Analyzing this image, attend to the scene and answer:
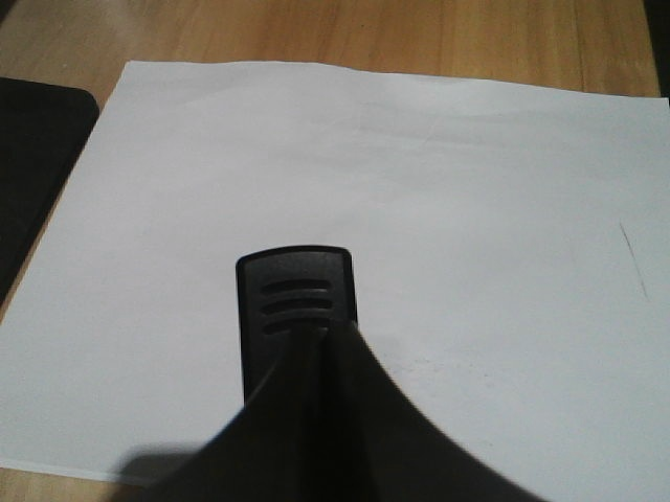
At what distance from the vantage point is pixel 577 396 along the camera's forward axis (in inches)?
7.88

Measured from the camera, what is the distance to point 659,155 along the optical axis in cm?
25.2

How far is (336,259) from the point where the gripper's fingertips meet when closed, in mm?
48

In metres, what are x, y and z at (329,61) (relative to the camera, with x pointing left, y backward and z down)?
(-0.004, -0.298, -0.097)

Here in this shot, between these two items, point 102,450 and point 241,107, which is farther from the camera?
point 241,107

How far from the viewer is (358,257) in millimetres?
236

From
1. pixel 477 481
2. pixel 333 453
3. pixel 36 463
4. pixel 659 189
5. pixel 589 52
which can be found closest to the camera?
pixel 477 481

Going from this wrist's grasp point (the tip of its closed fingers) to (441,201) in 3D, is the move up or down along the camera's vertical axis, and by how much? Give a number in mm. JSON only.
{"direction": "up", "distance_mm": 43}

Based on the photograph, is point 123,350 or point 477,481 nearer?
point 477,481

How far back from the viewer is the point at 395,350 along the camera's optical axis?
8.45 inches

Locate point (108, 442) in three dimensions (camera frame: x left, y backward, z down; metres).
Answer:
(0.084, -0.205, 0.085)

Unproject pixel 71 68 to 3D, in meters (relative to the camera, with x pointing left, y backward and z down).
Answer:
(0.149, -0.308, -0.095)

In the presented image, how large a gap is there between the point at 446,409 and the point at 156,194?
0.563 ft

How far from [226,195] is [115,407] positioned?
4.25 inches

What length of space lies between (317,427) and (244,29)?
11.24 inches

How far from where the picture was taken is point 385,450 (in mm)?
69

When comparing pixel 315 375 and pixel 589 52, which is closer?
pixel 315 375

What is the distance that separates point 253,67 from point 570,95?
17.6cm

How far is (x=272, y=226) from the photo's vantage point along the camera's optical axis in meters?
0.248

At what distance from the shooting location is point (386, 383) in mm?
88

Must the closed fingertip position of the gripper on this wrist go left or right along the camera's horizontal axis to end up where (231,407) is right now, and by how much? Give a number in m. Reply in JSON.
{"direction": "left", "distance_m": 0.037}

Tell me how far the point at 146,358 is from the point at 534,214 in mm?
185

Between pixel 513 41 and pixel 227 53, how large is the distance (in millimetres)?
166

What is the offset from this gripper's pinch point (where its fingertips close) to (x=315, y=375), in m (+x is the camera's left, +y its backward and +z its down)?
(0.001, 0.029, -0.004)

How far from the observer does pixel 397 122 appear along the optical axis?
274mm

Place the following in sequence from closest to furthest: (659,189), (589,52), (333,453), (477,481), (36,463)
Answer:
(477,481)
(333,453)
(36,463)
(659,189)
(589,52)

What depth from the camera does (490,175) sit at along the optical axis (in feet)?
0.825
